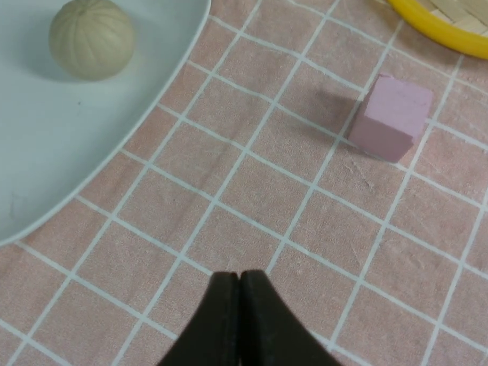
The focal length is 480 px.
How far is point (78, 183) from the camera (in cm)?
28.1
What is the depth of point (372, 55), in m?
0.34
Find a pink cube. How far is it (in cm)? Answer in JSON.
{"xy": [388, 127], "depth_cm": 28.3}
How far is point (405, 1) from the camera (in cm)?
34.5
